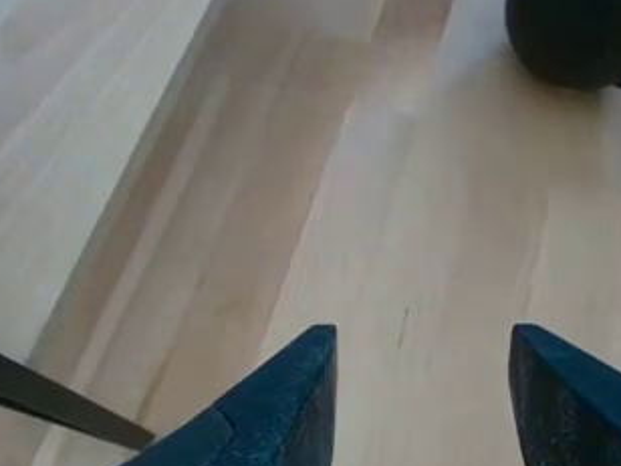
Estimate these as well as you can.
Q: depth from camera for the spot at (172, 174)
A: approximately 41.7 cm
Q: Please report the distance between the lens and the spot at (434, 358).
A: approximately 35.8 cm
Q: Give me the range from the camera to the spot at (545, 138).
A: approximately 41.4 cm
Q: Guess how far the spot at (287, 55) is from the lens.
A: approximately 45.2 cm
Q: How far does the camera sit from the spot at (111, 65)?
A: approximately 27.2 cm
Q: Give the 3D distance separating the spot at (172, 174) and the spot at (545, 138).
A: approximately 24.0 cm
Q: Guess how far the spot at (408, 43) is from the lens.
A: approximately 45.1 cm
